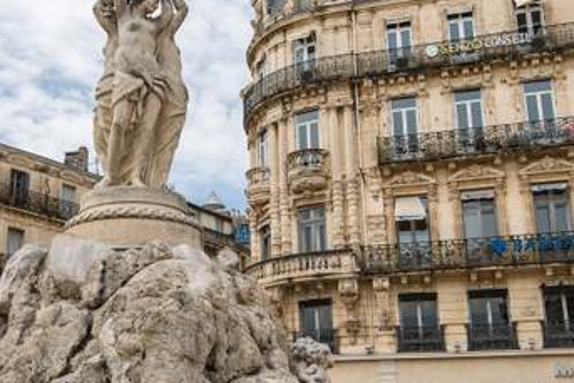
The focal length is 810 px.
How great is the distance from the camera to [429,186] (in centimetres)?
2897

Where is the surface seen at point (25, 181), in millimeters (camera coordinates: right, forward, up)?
(-11572, 34776, 453)

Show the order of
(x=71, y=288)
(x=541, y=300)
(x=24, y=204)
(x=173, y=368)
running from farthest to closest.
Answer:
(x=24, y=204)
(x=541, y=300)
(x=71, y=288)
(x=173, y=368)

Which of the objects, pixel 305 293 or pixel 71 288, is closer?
pixel 71 288

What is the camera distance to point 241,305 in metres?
8.25

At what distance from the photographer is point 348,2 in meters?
31.6

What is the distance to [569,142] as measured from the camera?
28165mm

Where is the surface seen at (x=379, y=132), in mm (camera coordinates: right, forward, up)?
(3232, 29951, 2084)

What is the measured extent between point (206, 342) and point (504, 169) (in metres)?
23.1

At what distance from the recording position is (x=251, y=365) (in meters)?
7.50

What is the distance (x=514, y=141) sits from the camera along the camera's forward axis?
1126 inches

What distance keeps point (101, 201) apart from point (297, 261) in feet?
63.3

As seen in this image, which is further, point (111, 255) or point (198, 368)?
point (111, 255)

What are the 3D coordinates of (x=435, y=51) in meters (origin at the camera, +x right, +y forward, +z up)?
(5.27, 30.40, 5.05)

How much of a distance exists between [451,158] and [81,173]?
17372 mm

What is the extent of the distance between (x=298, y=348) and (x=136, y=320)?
10.1 feet

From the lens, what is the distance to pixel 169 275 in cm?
760

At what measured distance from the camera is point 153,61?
9963mm

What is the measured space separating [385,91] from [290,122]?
3.65m

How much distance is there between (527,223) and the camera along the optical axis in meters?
28.1

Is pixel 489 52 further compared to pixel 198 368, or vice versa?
pixel 489 52

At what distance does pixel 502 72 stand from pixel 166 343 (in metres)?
25.1

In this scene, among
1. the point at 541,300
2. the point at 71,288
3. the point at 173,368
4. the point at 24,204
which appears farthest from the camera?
the point at 24,204
